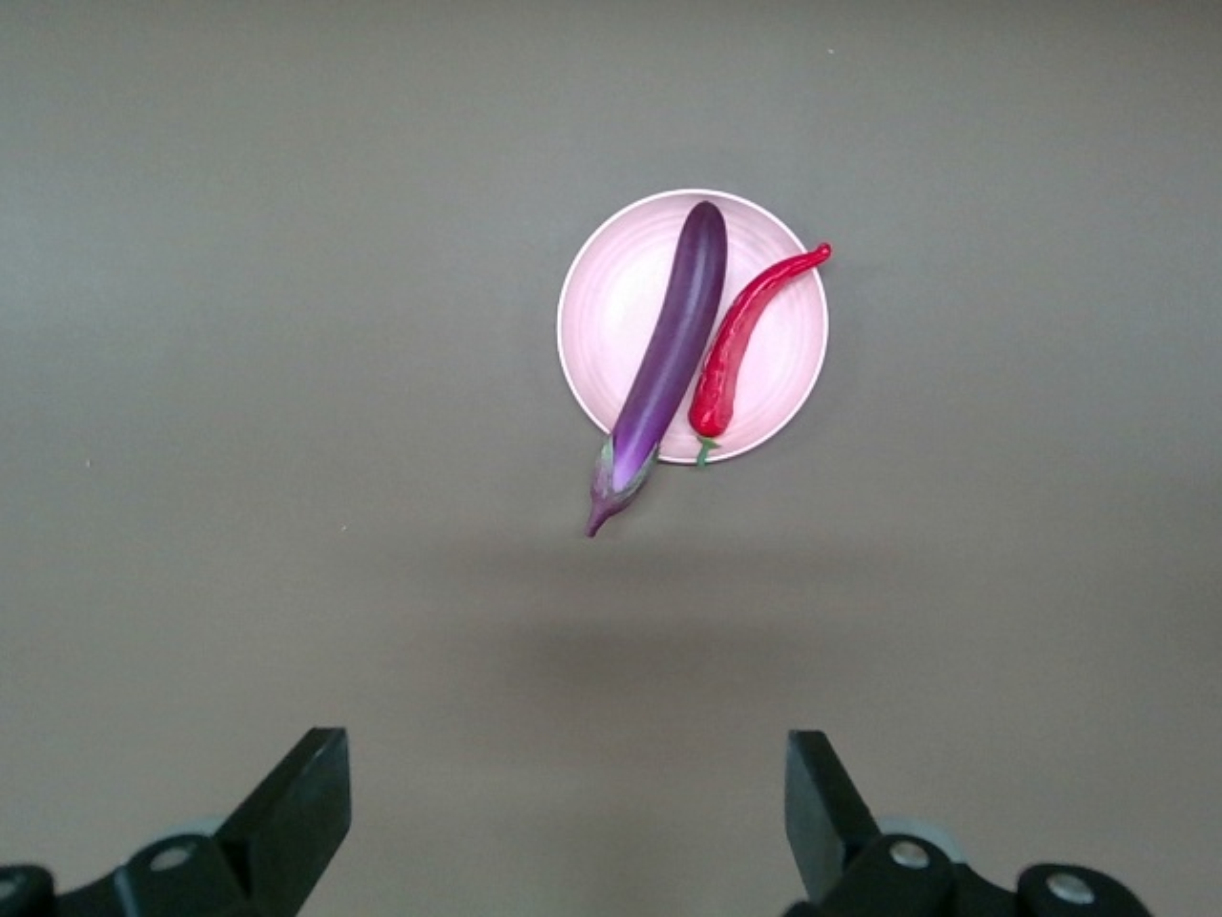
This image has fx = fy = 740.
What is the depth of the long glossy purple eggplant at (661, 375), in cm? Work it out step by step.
True size ≈ 23.6 cm
Opposite edges: (610, 517), (721, 214)
Size in pixels = √((721 - 610)² + (517 - 214)²) = 323 px
Distance = focal length × true size / size in pixels = 740 × 23.6 / 323 = 54.1 cm
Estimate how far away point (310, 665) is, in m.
0.62
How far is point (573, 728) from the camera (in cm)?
61.0
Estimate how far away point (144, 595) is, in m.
0.62
